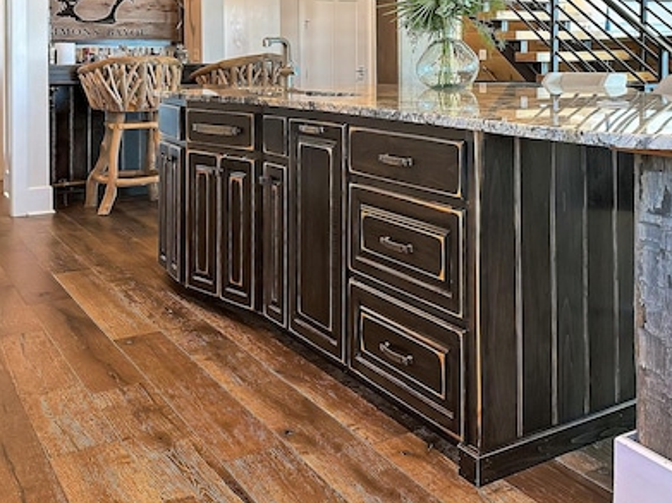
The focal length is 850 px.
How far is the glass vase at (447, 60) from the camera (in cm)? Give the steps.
Opposite edges: (453, 21), (453, 90)
Physical span: about 25.2 cm
Span in pixels = 90 - 21 = 69 px
Depth = focal length * physical span / span in pixels = 850 * 25.2 / 69 = 310.4 cm
